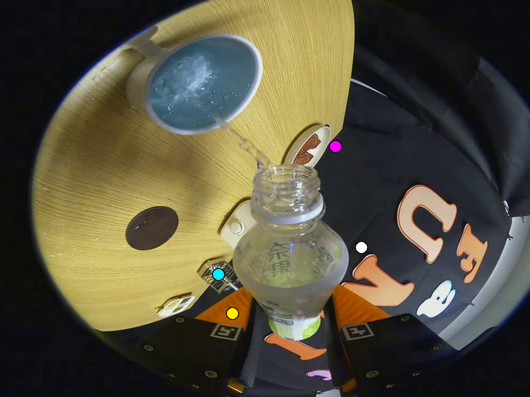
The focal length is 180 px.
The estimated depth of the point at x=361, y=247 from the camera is 559 millimetres.
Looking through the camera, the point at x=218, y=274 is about 510 millimetres away.
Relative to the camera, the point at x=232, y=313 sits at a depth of 87 millimetres.
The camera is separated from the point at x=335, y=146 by 707 millimetres.
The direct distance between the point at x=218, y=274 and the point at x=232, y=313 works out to 481 millimetres.
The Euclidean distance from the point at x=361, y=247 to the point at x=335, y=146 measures 489 millimetres.
